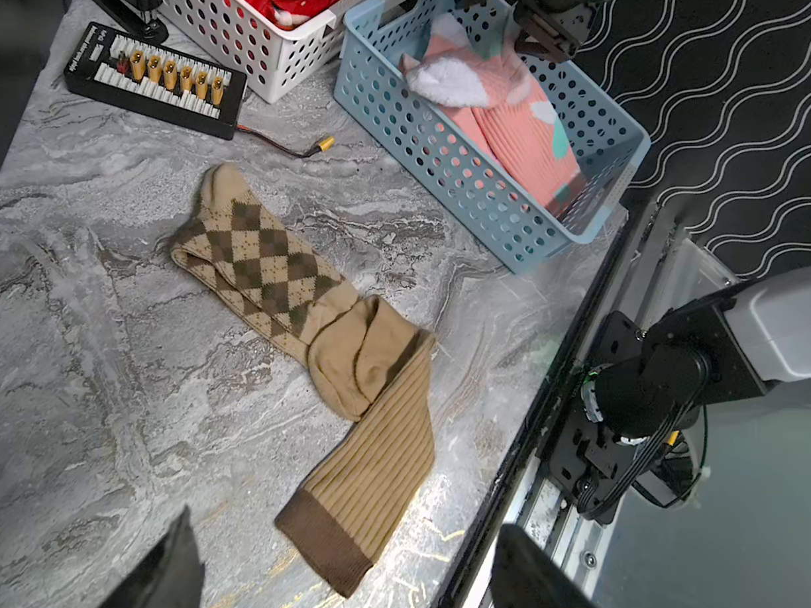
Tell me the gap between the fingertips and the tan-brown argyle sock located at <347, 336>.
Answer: Around 0.266 m, I'd say.
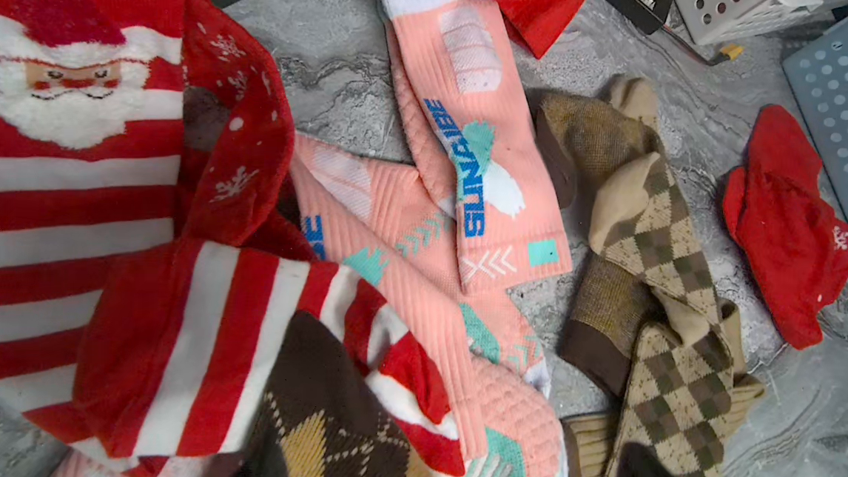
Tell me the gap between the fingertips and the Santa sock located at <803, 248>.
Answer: Around 0.419 m, I'd say.
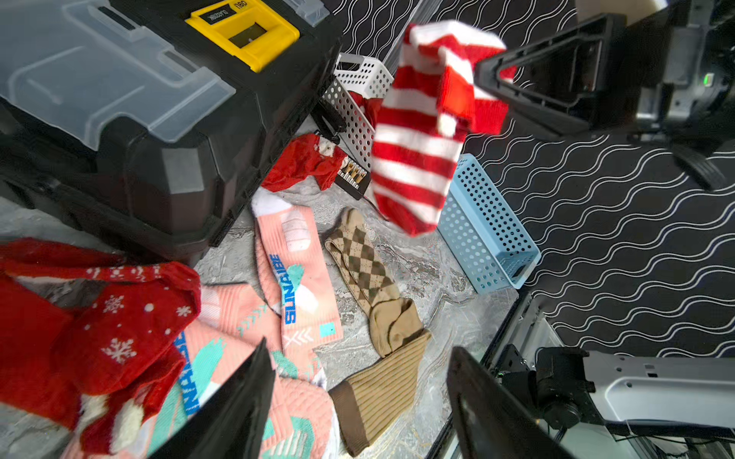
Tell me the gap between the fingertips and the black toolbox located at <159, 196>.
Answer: Around 0.170 m, I'd say.
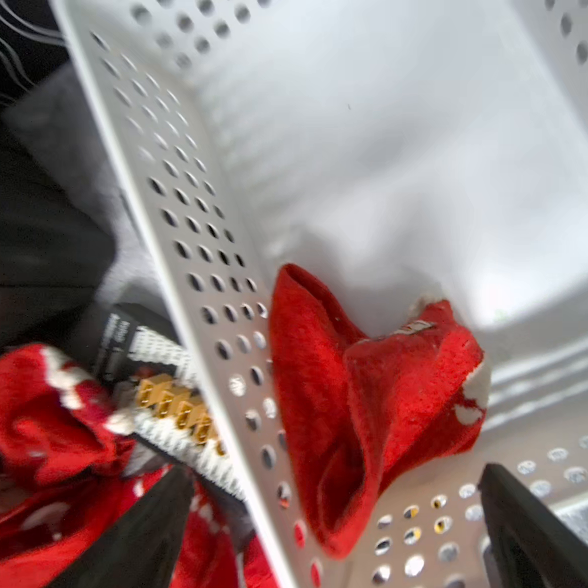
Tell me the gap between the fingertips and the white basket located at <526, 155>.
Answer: Around 0.178 m, I'd say.
